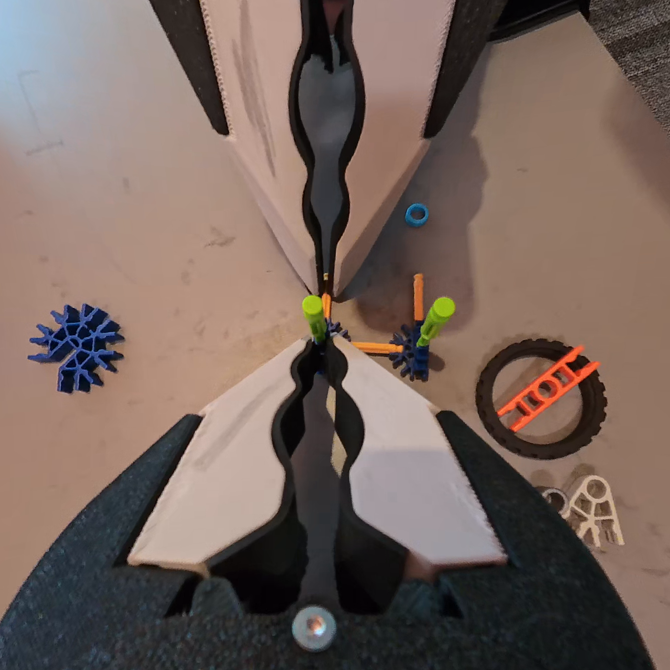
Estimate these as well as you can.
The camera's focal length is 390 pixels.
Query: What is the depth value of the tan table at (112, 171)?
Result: Approx. 7.5 in.
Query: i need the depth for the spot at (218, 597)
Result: Approx. 2.1 in.
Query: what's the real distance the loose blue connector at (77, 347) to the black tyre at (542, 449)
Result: Approx. 7.3 in.
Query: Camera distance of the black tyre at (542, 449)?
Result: Approx. 5.4 in.
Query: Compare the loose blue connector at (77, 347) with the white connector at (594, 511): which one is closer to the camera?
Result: The white connector.
